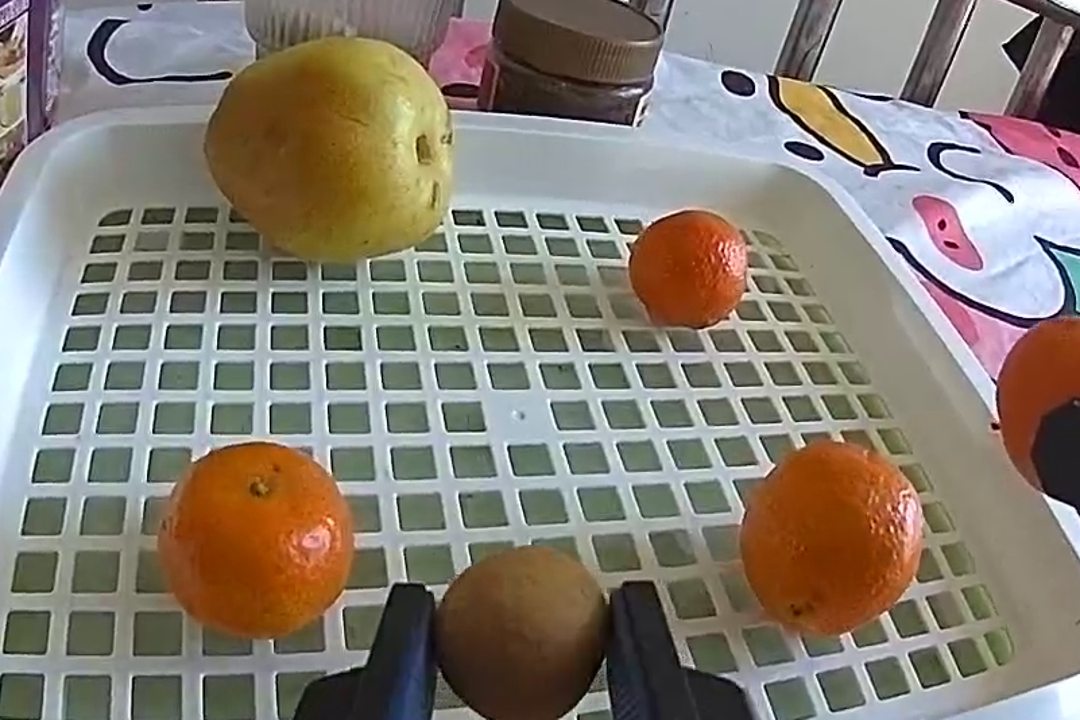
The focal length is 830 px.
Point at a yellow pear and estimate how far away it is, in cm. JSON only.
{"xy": [332, 144], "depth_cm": 21.4}
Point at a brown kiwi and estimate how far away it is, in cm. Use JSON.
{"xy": [519, 631], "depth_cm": 10.8}
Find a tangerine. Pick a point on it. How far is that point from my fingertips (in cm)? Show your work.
Where the fingertips would meet: pixel (517, 612), depth ≈ 13.1 cm
Tangerine: pixel (258, 527), depth ≈ 15.1 cm
Ahead = object depth - fingertip depth = 15.1 - 13.1 = 2.0 cm
Right of the fingertips ≈ -4.9 cm
Down from the fingertips ≈ -1.0 cm
Total distance = √(ahead² + right² + down²) = √(2.0² + (-4.9)² + (-1.0)²) = 5.4 cm
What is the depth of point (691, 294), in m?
0.253
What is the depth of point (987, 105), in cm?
173.2
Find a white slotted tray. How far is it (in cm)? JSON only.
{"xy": [490, 387], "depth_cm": 23.5}
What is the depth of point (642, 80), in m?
0.319
